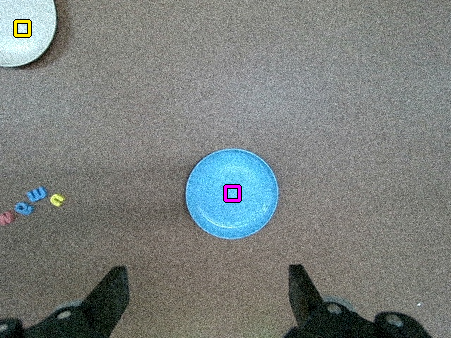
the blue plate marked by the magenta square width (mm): 198
